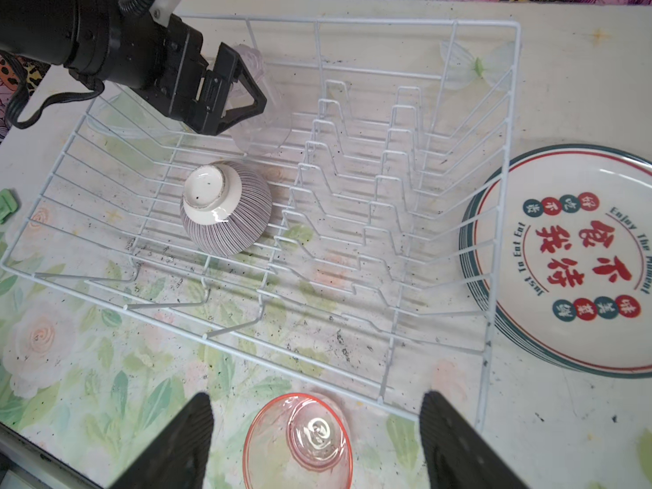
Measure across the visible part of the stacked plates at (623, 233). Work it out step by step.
Real size ≈ 19.1 cm
Edge pixels: (610, 375), (631, 155)
Size in the image = sqrt((631 - 610)^2 + (375 - 155)^2) = 221 px
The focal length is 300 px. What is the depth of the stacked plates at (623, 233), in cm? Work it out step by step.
Depth = focal length * real size / size in the image = 300 * 19.1 / 221 = 25.9 cm
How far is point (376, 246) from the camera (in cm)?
35.0
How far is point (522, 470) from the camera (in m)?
0.262
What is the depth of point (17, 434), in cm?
36.8
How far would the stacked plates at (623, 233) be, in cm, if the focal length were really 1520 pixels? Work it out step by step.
Depth = focal length * real size / size in the image = 1520 * 19.1 / 221 = 131.4 cm
